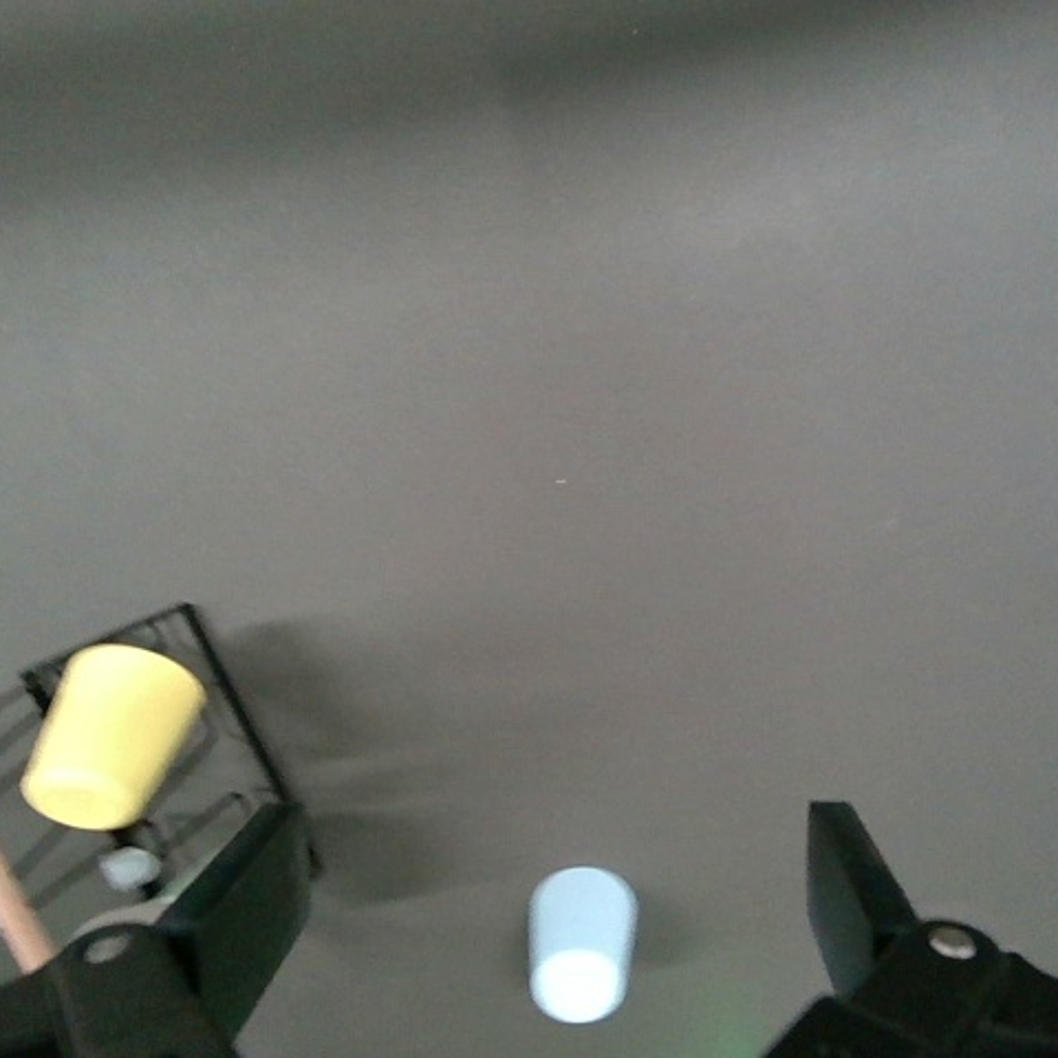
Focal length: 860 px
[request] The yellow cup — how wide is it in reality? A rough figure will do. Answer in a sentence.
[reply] From the image, the width of the yellow cup is estimated at 7 cm.
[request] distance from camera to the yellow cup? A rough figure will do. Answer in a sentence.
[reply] The z-distance from the camera to the yellow cup is 49 cm.
